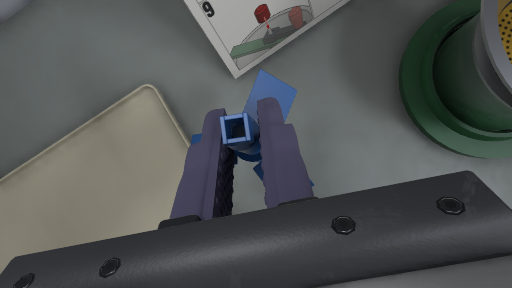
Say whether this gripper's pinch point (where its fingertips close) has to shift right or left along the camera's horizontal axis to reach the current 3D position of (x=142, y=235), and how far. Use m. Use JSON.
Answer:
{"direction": "left", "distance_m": 0.021}

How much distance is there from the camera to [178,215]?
0.090 meters

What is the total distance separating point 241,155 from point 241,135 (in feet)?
0.060

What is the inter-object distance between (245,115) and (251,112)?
0.061 m

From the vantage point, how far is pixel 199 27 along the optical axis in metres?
0.353

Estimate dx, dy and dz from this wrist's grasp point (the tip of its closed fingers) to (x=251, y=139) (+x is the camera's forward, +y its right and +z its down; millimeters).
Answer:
(-39, 4, 11)

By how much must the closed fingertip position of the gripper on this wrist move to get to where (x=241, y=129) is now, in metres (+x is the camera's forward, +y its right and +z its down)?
(-0.012, -0.001, 0.005)

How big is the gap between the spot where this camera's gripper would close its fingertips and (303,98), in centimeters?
19.4

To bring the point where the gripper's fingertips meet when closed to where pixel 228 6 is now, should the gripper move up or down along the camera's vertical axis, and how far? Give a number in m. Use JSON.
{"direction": "up", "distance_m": 0.117}

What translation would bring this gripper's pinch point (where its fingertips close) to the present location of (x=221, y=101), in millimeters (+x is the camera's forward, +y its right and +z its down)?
(191, -35, -37)

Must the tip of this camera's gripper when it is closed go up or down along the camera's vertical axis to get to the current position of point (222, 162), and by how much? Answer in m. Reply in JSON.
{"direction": "down", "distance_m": 0.020}

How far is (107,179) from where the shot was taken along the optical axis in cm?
34.8

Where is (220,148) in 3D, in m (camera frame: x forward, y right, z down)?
(0.118, -0.014, 0.002)

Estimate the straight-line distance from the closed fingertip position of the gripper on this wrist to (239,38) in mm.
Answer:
180

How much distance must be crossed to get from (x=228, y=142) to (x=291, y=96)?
84 millimetres

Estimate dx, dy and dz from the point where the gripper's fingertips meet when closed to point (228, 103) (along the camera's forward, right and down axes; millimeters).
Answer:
(190, -27, -35)

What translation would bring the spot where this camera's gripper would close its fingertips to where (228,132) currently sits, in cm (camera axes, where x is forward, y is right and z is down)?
(-3.5, -0.5, 0.8)

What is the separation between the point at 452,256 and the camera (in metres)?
0.049

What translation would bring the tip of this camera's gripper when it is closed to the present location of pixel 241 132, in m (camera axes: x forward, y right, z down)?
(-0.007, -0.002, 0.007)

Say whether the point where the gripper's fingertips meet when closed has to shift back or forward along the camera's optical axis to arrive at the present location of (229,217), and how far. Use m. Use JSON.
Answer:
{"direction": "back", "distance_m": 0.085}
